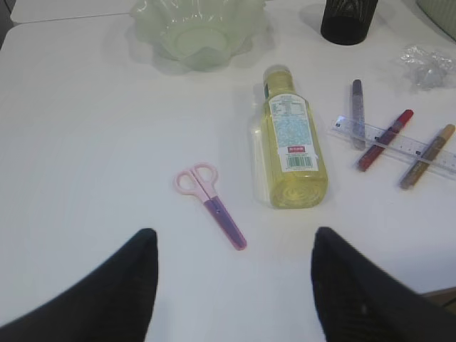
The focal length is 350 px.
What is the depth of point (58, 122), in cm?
49.2
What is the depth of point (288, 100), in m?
0.42
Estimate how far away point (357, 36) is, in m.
0.59
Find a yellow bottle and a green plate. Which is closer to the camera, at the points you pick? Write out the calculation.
Yellow bottle: pixel (291, 139), depth: about 38.5 cm
Green plate: pixel (196, 29), depth: about 63.1 cm
Compare the depths: 38.5 < 63.1
Closer to the camera: yellow bottle
